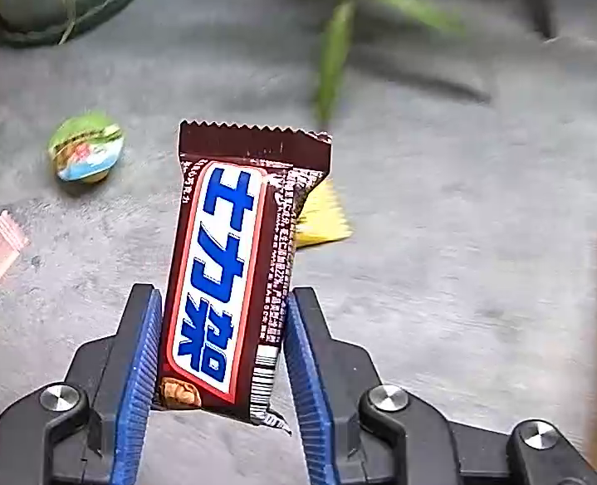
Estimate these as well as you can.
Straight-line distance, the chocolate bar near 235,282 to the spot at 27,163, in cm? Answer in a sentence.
They're about 22.2 cm apart.
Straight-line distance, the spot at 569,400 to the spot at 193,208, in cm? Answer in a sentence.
They're about 16.7 cm apart.
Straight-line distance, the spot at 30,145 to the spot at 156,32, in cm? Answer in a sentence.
They're about 10.9 cm apart.
